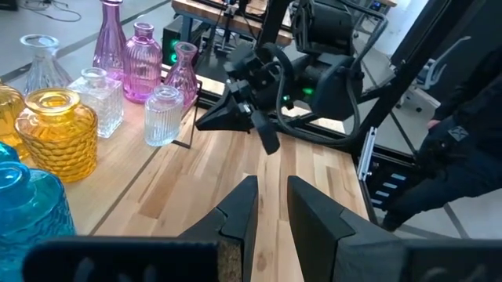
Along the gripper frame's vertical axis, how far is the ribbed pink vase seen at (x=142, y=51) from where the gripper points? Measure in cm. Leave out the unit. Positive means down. -6
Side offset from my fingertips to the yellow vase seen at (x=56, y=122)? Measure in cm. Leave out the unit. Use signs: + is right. -21
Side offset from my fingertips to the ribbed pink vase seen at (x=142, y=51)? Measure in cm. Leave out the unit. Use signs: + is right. -19
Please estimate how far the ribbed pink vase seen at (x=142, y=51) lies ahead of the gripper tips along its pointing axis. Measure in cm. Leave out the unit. 33
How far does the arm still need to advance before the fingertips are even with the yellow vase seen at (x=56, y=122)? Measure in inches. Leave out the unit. 6
